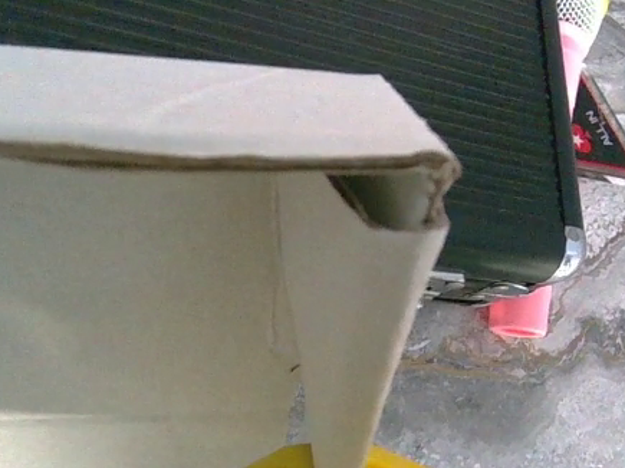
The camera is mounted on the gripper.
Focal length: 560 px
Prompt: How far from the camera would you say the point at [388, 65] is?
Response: 16.8 centimeters.

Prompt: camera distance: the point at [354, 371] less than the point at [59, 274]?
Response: Yep.

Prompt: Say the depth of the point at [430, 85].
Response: 17.1 centimeters.

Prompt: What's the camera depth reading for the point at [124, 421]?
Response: 14.1 centimeters.

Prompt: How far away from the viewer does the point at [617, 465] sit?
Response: 22.7 centimeters.

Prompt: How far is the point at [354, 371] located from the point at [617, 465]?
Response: 22.5 centimeters.

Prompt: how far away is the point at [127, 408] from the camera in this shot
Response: 13.9 centimeters.

